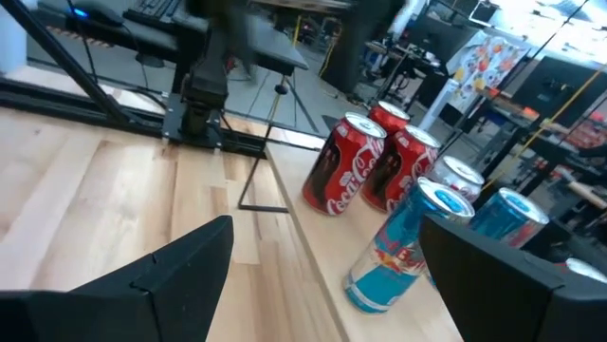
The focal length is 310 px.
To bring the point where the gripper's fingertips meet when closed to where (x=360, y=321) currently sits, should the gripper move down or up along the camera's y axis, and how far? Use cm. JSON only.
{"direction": "down", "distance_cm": 12.0}

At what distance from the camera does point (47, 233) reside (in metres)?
0.39

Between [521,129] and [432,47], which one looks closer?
[521,129]

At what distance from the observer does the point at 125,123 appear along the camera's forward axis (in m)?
0.61

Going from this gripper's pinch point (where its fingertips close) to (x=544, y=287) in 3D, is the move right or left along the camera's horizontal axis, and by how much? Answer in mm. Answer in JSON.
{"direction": "right", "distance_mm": 37}

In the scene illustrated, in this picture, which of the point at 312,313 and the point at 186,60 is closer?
the point at 312,313

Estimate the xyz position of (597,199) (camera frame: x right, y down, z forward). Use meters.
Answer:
(1.886, 0.173, 1.945)

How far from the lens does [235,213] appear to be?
0.56 meters

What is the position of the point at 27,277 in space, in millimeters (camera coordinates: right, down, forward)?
(-303, 116, 338)

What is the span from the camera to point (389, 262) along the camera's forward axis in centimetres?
26.6

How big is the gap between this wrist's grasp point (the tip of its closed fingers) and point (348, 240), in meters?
0.28

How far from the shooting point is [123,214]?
455 mm

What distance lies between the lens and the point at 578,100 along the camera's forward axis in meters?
2.17

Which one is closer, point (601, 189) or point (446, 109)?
point (601, 189)

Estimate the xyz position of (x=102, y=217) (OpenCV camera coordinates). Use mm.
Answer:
(-283, 63, 438)

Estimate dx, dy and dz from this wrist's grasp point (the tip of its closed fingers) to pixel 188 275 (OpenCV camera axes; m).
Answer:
(-0.037, 0.006, -0.036)

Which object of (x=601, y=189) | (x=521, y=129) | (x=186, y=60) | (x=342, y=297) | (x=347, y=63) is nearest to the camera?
(x=347, y=63)

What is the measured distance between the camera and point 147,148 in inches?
23.57

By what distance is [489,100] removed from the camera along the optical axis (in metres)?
3.51

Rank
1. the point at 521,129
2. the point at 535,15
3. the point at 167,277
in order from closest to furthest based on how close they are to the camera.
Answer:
the point at 167,277 < the point at 521,129 < the point at 535,15

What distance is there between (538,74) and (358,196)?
116.75 inches

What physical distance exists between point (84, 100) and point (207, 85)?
0.832ft

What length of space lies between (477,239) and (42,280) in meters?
0.44

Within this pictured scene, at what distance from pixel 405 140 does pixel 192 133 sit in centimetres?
44.4

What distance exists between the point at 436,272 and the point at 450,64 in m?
5.25

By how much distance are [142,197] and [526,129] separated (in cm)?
282.7

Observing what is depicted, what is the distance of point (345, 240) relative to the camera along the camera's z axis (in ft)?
1.23
